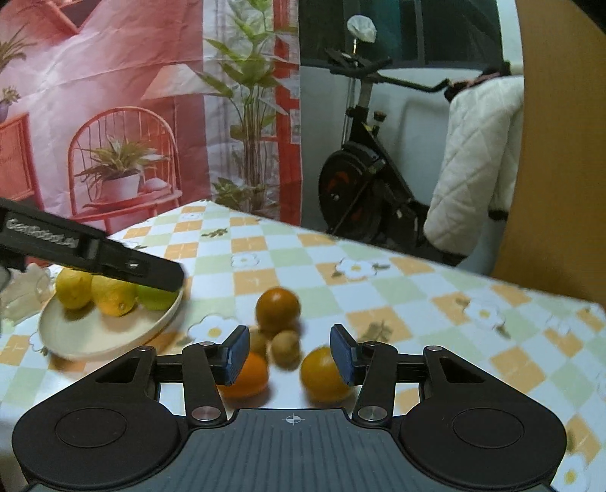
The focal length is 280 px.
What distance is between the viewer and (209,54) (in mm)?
758

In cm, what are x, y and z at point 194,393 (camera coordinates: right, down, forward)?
(-2.5, 3.3, 6.5)

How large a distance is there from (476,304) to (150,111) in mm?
1026

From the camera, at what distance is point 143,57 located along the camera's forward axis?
0.656m

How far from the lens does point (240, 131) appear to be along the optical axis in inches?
37.76

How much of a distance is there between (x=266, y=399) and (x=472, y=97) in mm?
798

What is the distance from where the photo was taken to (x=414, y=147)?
1.182m

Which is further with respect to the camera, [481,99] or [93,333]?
[481,99]

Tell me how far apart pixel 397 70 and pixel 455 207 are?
0.957m

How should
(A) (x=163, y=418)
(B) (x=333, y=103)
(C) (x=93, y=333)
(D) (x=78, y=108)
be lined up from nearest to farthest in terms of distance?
1. (A) (x=163, y=418)
2. (C) (x=93, y=333)
3. (D) (x=78, y=108)
4. (B) (x=333, y=103)

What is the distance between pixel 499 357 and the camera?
214mm

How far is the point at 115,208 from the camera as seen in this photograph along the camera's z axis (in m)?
0.858

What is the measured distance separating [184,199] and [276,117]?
473mm

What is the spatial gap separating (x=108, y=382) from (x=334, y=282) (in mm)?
303

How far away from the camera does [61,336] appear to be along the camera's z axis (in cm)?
23.9

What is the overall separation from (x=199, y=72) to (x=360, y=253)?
33.92 inches

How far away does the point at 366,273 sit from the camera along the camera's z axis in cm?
36.4

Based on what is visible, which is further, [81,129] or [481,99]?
[81,129]

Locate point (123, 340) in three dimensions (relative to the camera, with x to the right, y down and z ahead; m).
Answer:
(-0.174, 0.077, 0.247)

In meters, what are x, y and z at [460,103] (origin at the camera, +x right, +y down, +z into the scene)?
(0.469, -0.453, 0.585)

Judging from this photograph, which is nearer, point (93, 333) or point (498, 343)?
point (498, 343)

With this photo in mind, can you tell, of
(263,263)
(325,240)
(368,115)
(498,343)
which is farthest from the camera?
(368,115)

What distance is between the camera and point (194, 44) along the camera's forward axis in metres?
0.714
